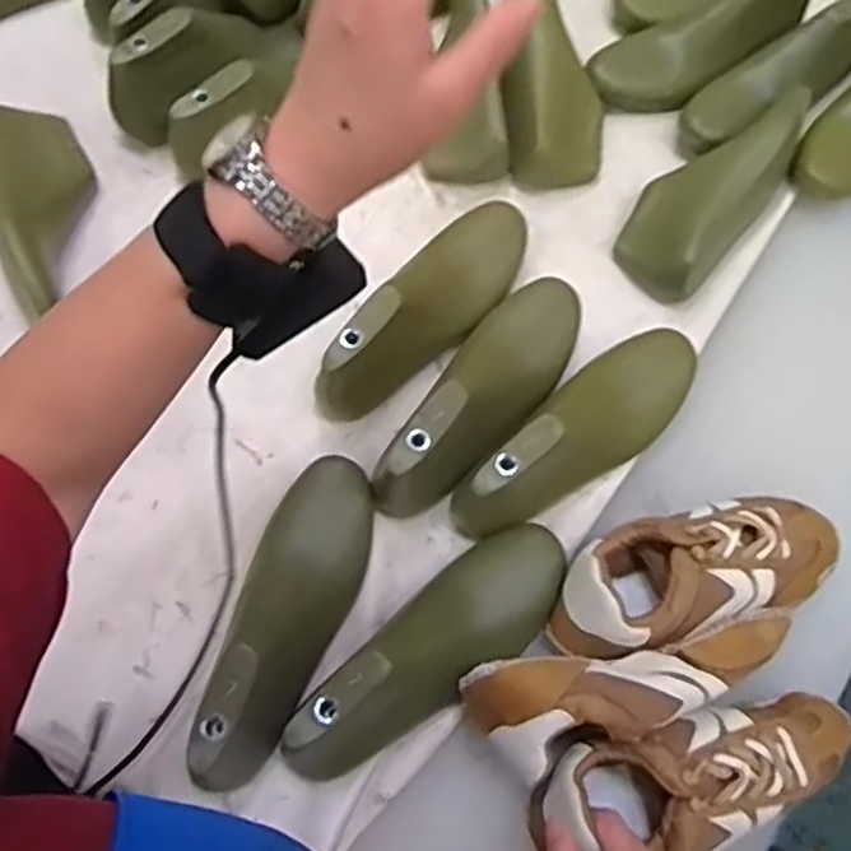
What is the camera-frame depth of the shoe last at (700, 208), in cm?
72.7
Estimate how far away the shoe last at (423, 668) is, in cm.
54.1
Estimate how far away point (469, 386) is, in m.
0.588
